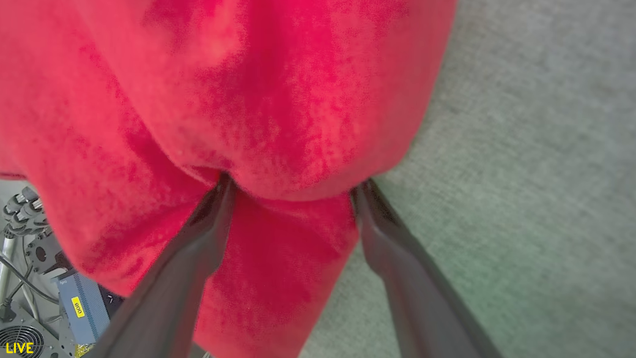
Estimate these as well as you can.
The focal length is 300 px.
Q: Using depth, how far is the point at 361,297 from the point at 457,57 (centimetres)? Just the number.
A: 7.4
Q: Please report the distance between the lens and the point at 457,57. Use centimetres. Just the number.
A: 7.1
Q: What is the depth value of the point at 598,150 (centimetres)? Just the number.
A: 6.9
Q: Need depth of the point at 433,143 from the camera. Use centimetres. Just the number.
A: 7.7
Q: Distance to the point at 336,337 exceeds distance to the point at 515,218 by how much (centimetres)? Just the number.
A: 2.9
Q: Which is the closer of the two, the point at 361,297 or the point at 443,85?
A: point at 443,85
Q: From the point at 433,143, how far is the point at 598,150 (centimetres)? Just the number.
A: 3.4
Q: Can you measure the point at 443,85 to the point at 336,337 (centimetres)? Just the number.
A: 8.8
